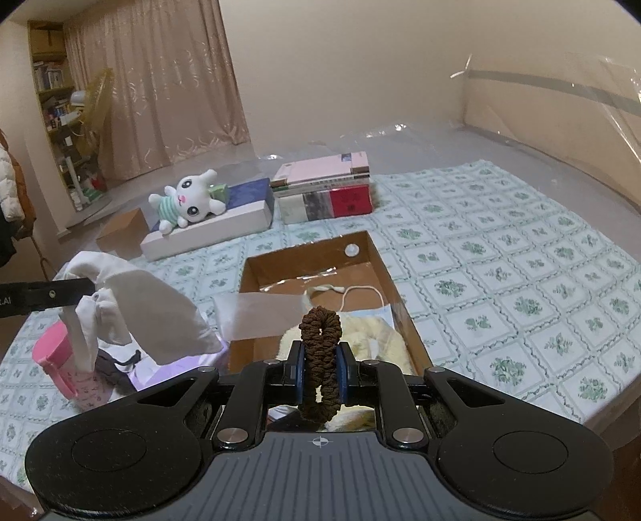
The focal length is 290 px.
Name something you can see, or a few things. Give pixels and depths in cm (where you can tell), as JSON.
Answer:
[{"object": "box", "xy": [376, 261]}, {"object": "brown scrunchie", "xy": [320, 344], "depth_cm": 11.7}]

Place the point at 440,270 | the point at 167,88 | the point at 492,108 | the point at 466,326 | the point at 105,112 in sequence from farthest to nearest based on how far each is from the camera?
the point at 167,88 → the point at 105,112 → the point at 492,108 → the point at 440,270 → the point at 466,326

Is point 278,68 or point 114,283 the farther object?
point 278,68

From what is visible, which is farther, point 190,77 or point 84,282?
point 190,77

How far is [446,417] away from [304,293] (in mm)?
421

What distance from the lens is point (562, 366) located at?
28.8 cm

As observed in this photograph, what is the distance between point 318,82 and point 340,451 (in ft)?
5.163

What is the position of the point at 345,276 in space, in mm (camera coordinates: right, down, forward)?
(42, 0, 512)

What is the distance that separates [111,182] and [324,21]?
2056 mm

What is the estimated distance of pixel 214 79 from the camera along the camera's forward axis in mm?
1712

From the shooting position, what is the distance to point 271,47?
1.128 metres

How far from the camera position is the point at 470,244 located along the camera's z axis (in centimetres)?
52.9

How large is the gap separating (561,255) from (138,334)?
2.238ft

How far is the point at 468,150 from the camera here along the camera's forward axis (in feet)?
3.326

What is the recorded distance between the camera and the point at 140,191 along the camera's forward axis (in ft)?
5.173

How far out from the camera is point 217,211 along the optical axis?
70.3 centimetres

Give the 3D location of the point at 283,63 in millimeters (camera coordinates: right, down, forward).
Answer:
(-182, -1038, 1189)

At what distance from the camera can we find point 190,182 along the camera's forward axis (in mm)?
672
